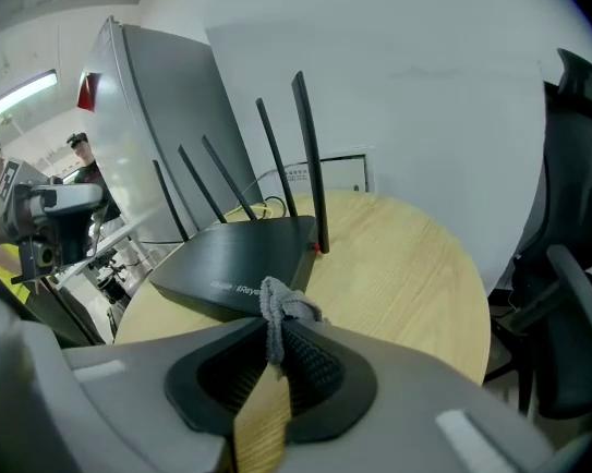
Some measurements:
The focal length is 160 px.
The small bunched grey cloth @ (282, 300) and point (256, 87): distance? 584 mm
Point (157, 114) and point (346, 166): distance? 575 mm
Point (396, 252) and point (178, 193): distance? 560 mm
